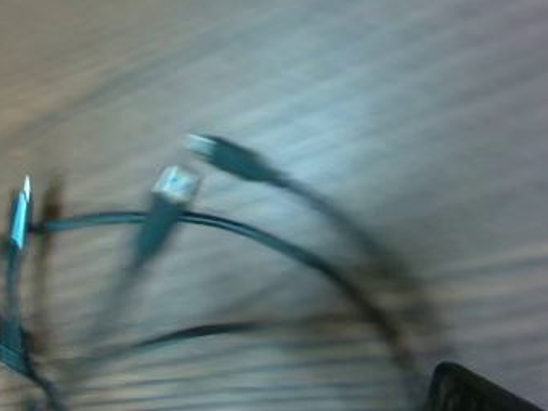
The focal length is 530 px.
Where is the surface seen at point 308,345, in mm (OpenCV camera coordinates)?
(13, 59, 230)

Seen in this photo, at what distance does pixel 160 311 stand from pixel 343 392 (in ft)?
0.280

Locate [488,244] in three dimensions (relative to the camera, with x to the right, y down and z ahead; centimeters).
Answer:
(8.1, 1.5, 22.3)

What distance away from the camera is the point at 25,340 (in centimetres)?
24.5

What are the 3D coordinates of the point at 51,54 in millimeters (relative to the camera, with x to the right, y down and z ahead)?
(-109, -75, 245)

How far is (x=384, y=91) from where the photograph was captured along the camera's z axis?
22.8 centimetres

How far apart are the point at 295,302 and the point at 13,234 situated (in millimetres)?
141

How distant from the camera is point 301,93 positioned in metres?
0.231

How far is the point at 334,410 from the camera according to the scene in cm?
22.9

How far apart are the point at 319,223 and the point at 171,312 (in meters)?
0.077

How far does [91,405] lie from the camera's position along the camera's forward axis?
24.1 cm

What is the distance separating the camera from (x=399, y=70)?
0.745 feet

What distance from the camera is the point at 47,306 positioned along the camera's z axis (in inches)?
9.59

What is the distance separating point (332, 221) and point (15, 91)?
0.167 metres

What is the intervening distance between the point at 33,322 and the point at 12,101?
4.40 inches

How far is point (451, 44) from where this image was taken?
22.5cm

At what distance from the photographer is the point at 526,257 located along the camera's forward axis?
8.73 inches

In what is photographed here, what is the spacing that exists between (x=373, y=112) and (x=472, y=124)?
37 mm
